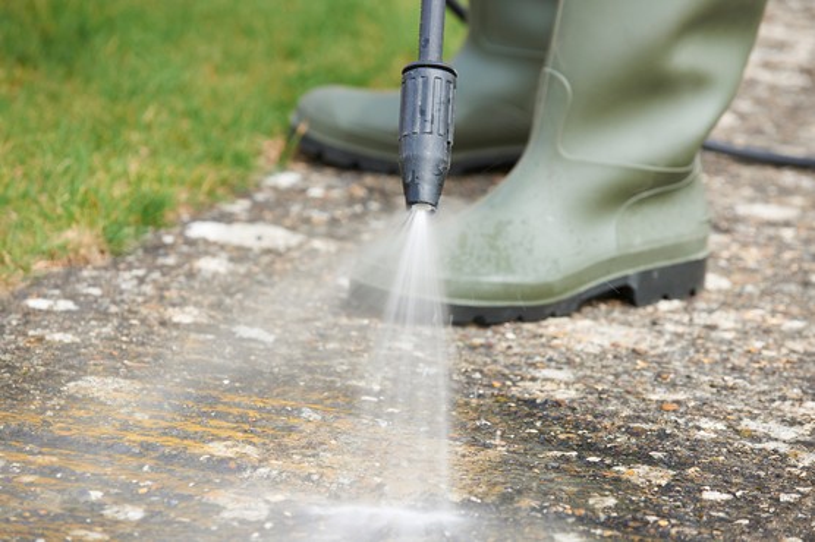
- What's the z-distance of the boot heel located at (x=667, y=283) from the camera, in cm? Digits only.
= 155.1
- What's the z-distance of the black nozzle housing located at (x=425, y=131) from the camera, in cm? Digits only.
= 121.9
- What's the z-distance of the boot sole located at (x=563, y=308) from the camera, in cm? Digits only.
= 150.2
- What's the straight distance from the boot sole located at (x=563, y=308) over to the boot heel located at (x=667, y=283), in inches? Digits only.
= 4.4
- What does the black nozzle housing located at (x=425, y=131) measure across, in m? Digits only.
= 0.037
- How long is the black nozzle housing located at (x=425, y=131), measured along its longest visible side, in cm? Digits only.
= 9.9
